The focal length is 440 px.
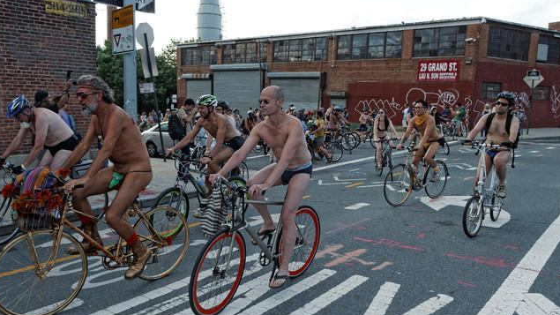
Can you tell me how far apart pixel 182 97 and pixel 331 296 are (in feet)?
148

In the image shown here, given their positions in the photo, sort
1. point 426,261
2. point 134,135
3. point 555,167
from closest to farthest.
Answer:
point 134,135
point 426,261
point 555,167

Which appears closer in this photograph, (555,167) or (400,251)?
(400,251)

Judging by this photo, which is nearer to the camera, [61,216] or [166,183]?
[61,216]

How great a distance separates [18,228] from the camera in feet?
19.1

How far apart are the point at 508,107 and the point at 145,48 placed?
718 cm

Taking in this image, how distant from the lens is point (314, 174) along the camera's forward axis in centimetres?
1239

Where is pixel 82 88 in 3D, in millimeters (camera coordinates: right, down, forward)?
(-1842, -641, 4005)

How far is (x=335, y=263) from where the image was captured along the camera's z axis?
16.9 feet

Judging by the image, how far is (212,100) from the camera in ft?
23.1

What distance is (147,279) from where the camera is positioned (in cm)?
453

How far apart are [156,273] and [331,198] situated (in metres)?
4.81

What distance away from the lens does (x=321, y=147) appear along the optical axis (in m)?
14.8

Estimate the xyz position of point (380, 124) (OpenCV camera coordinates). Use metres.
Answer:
(2.76, -0.90, 12.07)

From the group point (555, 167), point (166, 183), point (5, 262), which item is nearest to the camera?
point (5, 262)

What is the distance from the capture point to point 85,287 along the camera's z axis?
4347 mm

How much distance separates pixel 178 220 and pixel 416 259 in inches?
115

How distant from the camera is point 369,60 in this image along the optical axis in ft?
109

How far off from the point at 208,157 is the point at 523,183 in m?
7.83

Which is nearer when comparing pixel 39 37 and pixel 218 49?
pixel 39 37

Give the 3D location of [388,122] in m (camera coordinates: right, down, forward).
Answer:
(3.02, -0.98, 12.26)

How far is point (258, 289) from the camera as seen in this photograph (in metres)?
4.38

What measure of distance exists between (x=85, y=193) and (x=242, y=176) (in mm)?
5813
